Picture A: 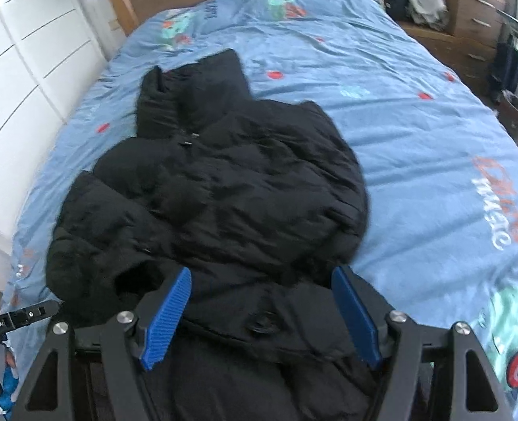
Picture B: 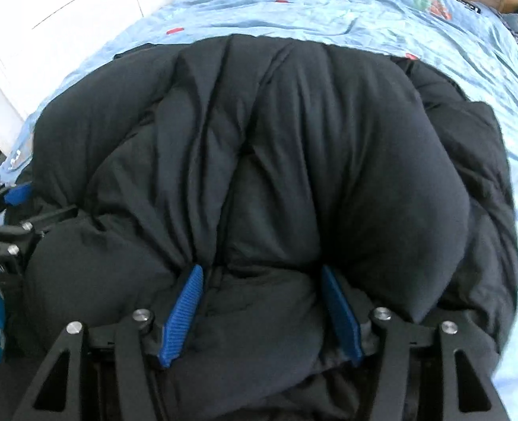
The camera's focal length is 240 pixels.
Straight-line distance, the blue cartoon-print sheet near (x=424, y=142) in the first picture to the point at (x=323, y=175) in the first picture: 26cm.
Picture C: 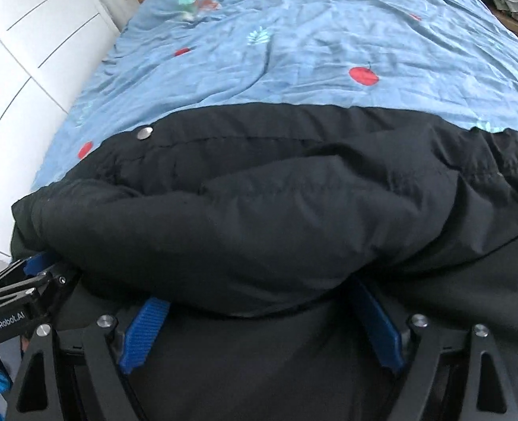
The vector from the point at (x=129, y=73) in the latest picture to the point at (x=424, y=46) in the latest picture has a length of 67cm.
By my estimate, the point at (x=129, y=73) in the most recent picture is 50cm from the camera.
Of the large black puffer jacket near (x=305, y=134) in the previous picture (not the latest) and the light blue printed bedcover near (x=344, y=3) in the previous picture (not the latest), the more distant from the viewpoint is the light blue printed bedcover.
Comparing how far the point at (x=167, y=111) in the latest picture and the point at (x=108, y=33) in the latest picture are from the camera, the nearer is the point at (x=167, y=111) in the latest picture.
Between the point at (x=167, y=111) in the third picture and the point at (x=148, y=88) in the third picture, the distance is 14cm.
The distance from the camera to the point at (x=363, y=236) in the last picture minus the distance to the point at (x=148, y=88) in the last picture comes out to -35cm.
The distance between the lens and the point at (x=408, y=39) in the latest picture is 28cm.
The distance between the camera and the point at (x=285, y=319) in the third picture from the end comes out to 20cm.
